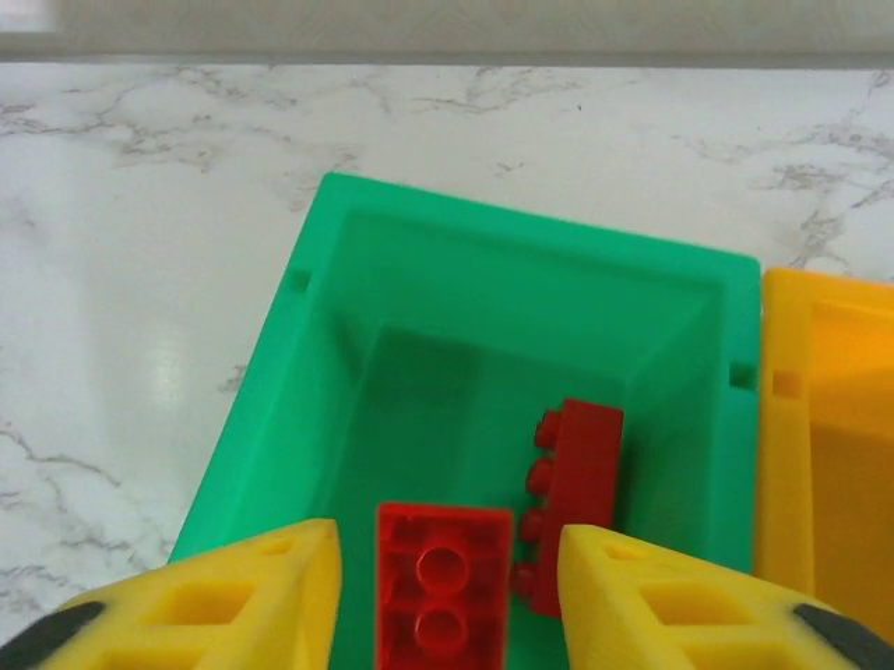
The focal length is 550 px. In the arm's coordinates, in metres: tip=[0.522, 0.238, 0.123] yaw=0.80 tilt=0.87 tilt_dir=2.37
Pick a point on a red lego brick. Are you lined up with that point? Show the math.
Red lego brick: pixel (581, 433)
Spot straight below the gripper: (453, 575)
Offset right in the image ~ 0.040 m
Offset up in the image ~ 0.039 m
Image right, in the arm's axes = (cos(yaw), sin(yaw)) = (cos(0.80), sin(0.80)) = (0.697, 0.717)
Image up, in the arm's axes = (-sin(yaw), cos(yaw)) = (-0.717, 0.697)
Move = offset right * image right + offset up * image up = 0.040 * (0.697, 0.717) + 0.039 * (-0.717, 0.697) = (0.000, 0.056) m
Goal = tip + move = (0.522, 0.238) + (0.000, 0.056) = (0.522, 0.294) m
Distance to move = sqrt(0.000**2 + 0.056**2) = 0.056 m
Lined up (within 0.02 m)? 0.056 >= 0.02, so no
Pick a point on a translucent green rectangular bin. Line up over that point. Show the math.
Translucent green rectangular bin: pixel (433, 320)
Spot straight below the gripper: (453, 575)
Offset right in the image ~ -0.007 m
Offset up in the image ~ 0.083 m
Image right, in the arm's axes = (cos(yaw), sin(yaw)) = (cos(0.80), sin(0.80)) = (0.697, 0.717)
Image up, in the arm's axes = (-sin(yaw), cos(yaw)) = (-0.717, 0.697)
Move = offset right * image right + offset up * image up = -0.007 * (0.697, 0.717) + 0.083 * (-0.717, 0.697) = (-0.064, 0.053) m
Goal = tip + move = (0.522, 0.238) + (-0.064, 0.053) = (0.458, 0.291) m
Distance to move = sqrt((-0.064)**2 + 0.053**2) = 0.083 m
Lined up before moving (within 0.02 m)? 0.083 >= 0.02, so no
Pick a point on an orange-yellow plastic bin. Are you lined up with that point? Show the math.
Orange-yellow plastic bin: pixel (824, 533)
Spot straight below the gripper: (453, 575)
Offset right in the image ~ 0.128 m
Offset up in the image ~ 0.013 m
Image right, in the arm's axes = (cos(yaw), sin(yaw)) = (cos(0.80), sin(0.80)) = (0.697, 0.717)
Image up, in the arm's axes = (-sin(yaw), cos(yaw)) = (-0.717, 0.697)
Move = offset right * image right + offset up * image up = 0.128 * (0.697, 0.717) + 0.013 * (-0.717, 0.697) = (0.080, 0.101) m
Goal = tip + move = (0.522, 0.238) + (0.080, 0.101) = (0.602, 0.339) m
Distance to move = sqrt(0.080**2 + 0.101**2) = 0.129 m
Lined up (within 0.02 m)? 0.129 >= 0.02, so no
